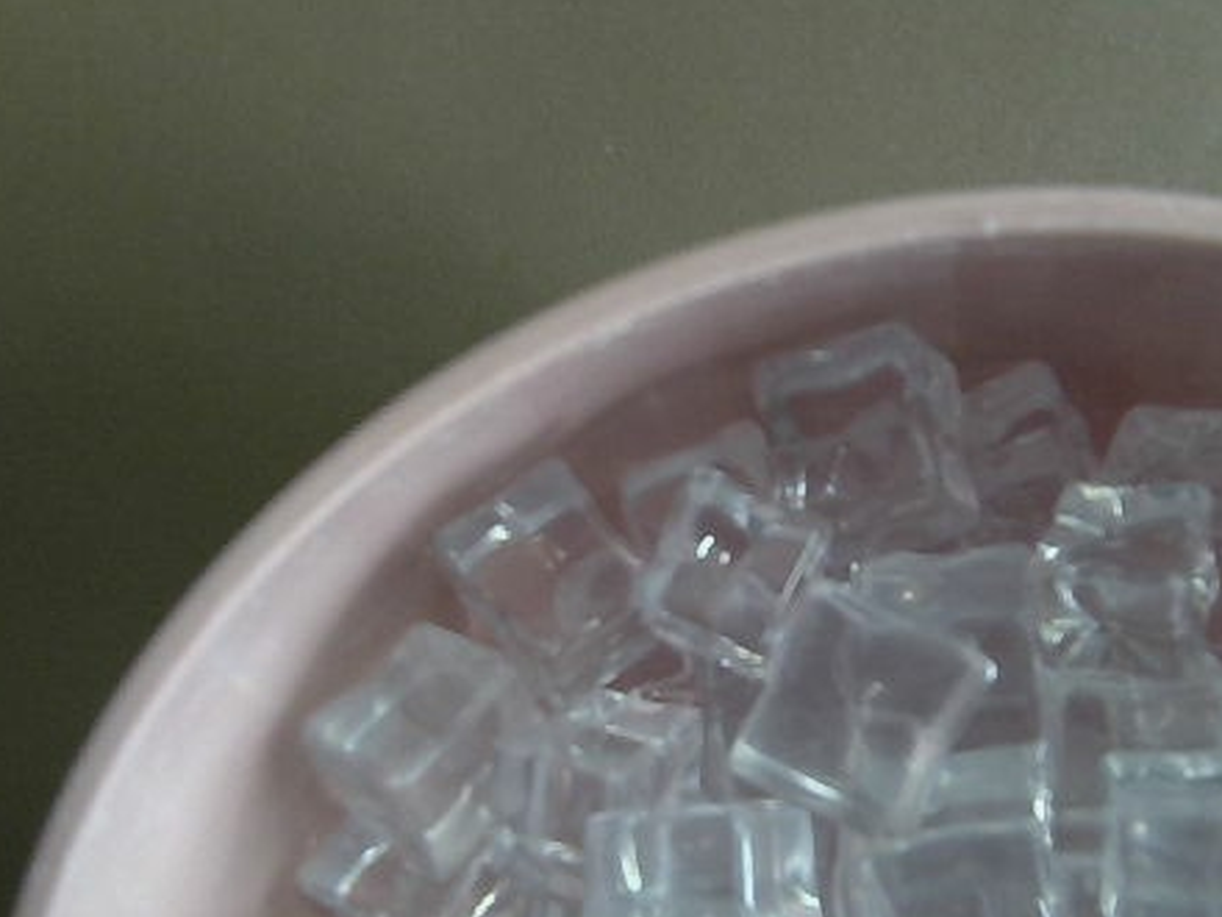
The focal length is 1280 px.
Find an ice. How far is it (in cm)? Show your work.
Position in the image: (540, 568)
Opposite edges: (491, 500), (618, 672)
Span in pixels = √((618 − 491)² + (672 − 500)²) = 214 px
Physical span ≈ 2.8 cm
Depth = focal length × physical span ÷ span in pixels = 1280 × 2.8 ÷ 214 = 16.7 cm
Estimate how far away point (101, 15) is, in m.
0.18
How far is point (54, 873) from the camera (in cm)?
11.2
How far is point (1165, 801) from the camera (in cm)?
15.7
